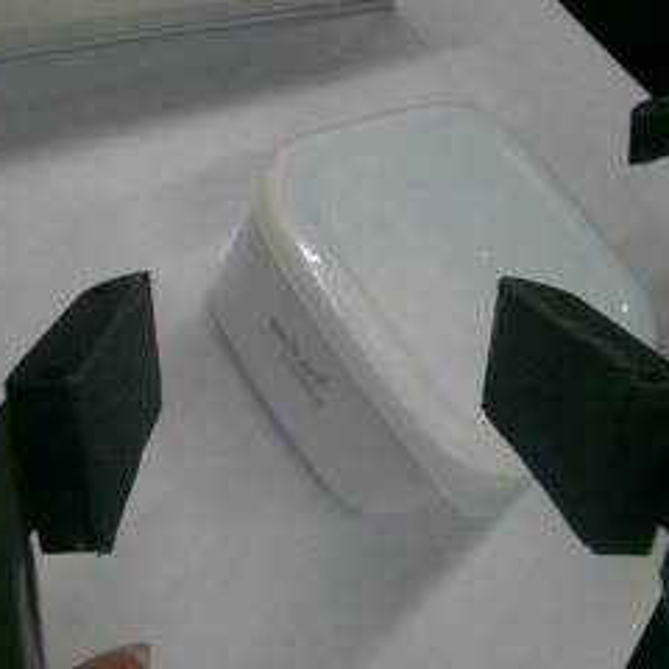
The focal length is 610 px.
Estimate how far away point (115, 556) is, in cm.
16.3
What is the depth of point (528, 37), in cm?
43.2
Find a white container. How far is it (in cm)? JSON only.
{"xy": [413, 207], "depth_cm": 18.0}
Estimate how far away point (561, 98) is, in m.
0.406
